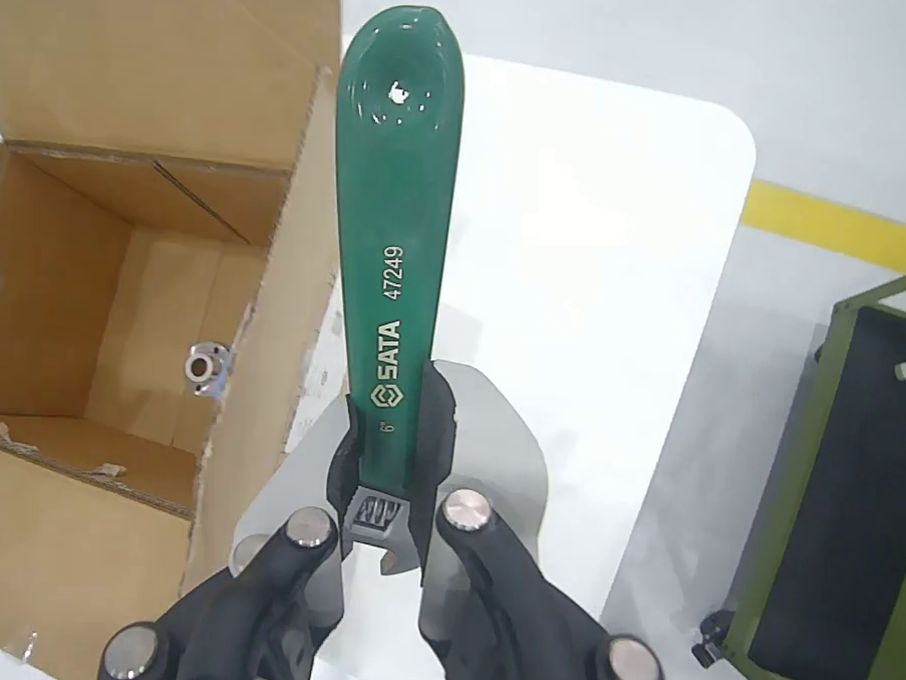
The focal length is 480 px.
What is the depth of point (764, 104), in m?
0.973
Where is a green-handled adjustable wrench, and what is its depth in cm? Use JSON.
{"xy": [395, 272], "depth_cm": 9.3}
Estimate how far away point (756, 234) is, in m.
0.968
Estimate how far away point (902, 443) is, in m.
0.764
